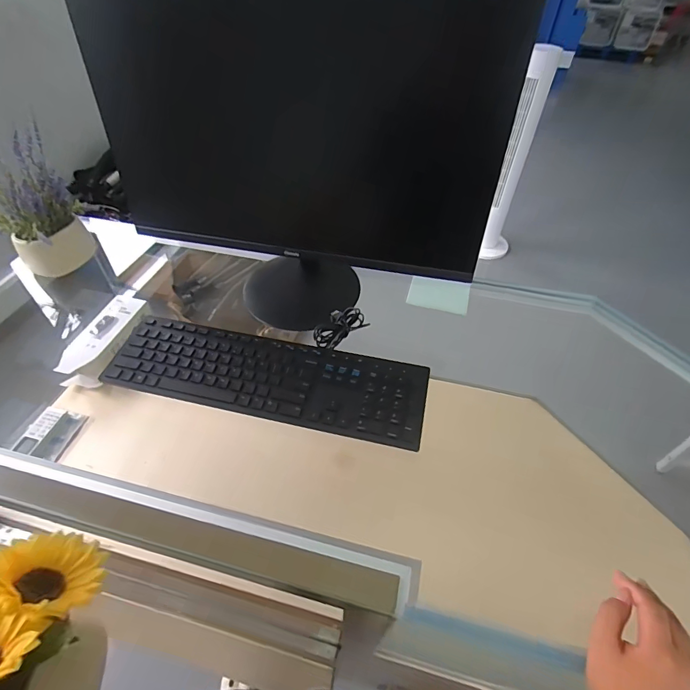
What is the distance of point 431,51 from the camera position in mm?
931

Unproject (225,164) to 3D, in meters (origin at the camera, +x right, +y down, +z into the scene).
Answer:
(-0.304, -0.459, 1.039)

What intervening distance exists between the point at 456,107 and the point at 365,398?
84.9cm

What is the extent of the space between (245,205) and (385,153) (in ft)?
1.328

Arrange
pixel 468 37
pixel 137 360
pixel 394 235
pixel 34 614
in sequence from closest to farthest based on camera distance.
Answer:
pixel 34 614, pixel 137 360, pixel 468 37, pixel 394 235

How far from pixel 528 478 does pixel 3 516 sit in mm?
1011

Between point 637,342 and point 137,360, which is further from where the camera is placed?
point 637,342

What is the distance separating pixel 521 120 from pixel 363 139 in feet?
4.511

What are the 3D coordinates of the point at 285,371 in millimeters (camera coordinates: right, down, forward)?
(-82, 36, 560)

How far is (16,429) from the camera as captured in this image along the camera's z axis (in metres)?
0.833

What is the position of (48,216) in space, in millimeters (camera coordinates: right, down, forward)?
(-496, -216, 683)

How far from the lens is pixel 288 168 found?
42.62 inches

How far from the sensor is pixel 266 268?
2.473ft

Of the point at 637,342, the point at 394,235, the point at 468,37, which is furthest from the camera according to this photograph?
the point at 394,235

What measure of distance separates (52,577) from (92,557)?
33 millimetres

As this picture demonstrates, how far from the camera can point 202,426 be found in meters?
0.882

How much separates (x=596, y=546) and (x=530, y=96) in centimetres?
198.5

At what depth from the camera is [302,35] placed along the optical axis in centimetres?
85.6

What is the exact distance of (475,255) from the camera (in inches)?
22.37

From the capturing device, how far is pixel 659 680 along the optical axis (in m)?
0.323

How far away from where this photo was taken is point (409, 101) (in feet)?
3.348

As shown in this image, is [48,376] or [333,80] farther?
[333,80]

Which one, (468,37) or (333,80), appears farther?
(333,80)
